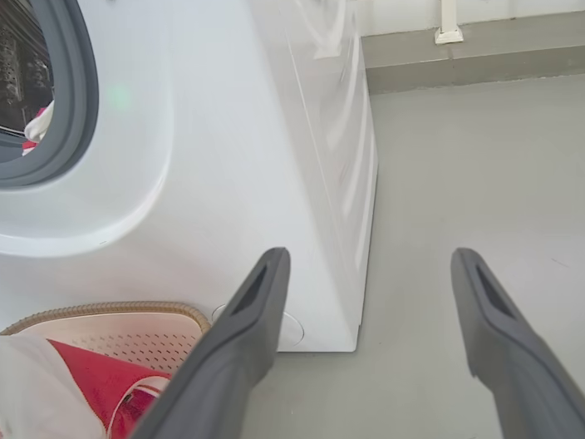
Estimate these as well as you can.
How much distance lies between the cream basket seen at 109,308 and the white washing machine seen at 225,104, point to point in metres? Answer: 0.303
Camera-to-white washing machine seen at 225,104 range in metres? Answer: 0.269
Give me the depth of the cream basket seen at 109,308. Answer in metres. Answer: 0.471
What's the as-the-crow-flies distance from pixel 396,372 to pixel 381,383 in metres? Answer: 0.020
